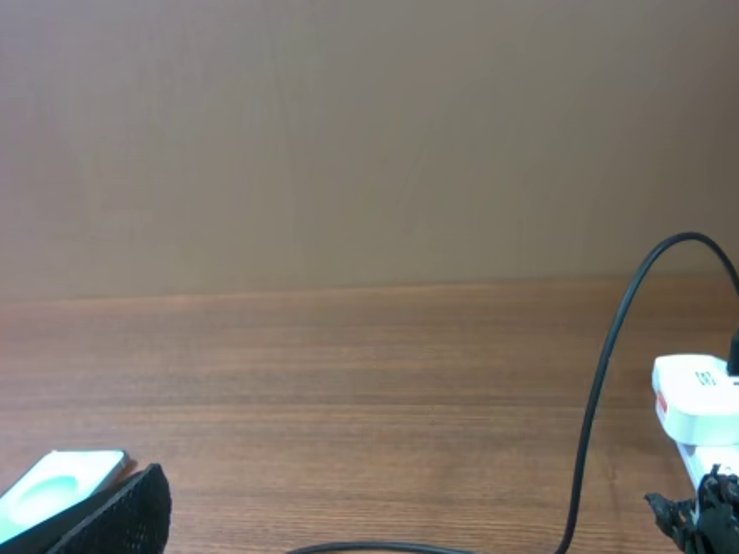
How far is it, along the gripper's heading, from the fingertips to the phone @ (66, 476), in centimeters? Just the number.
21.5

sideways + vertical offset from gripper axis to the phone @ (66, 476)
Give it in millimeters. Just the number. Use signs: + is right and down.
(-256, 196)

